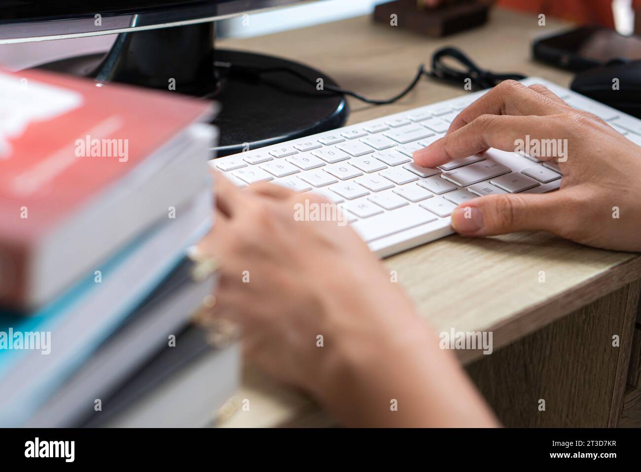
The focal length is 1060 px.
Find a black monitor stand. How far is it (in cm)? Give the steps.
Pixel: (224, 84)
Edges: (39, 66), (344, 120)
Size in pixels = sqrt((344 - 39)^2 + (120 - 66)^2) = 310 px
Physical size ≈ 21.8 cm
Depth = focal length * physical size / size in pixels = 1060 * 21.8 / 310 = 74.5 cm
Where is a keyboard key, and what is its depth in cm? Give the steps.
Pixel: (391, 222)
Edges: (356, 231), (431, 214)
Size in pixels = sqrt((431 - 356)^2 + (231 - 214)^2) = 77 px
Physical size ≈ 4.3 cm
Depth = focal length * physical size / size in pixels = 1060 * 4.3 / 77 = 59.2 cm
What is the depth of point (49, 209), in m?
0.423
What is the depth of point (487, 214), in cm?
60.3
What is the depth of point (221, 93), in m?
0.767
